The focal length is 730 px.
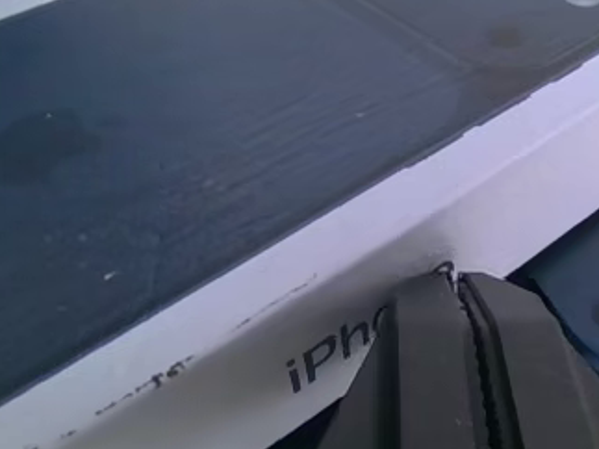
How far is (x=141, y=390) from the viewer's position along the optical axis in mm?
78

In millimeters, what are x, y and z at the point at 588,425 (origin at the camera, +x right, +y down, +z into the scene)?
(26, 18, 62)

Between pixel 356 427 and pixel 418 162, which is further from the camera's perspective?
pixel 418 162

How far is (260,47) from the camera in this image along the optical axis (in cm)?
11.9

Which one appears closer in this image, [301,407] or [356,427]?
[356,427]

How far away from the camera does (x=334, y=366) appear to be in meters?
0.099

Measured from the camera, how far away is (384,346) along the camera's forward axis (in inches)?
3.00

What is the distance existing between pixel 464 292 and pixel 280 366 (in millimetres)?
24

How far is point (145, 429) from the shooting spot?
0.270ft

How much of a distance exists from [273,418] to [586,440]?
0.047m

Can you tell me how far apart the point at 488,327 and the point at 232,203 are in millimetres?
37

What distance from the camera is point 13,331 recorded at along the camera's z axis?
83 mm

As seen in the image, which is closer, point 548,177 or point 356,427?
point 356,427

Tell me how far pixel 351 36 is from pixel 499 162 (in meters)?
0.038

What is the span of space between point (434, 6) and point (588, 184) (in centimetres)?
4.0

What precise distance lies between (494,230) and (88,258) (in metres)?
0.054

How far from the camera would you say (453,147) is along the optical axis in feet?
0.317

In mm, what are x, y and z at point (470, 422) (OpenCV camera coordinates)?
(15, 18, 63)

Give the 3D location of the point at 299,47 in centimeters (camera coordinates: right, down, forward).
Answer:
(0.0, -2.8, 11.8)

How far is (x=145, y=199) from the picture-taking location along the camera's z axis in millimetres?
96

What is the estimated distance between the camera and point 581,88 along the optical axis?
10.4 centimetres
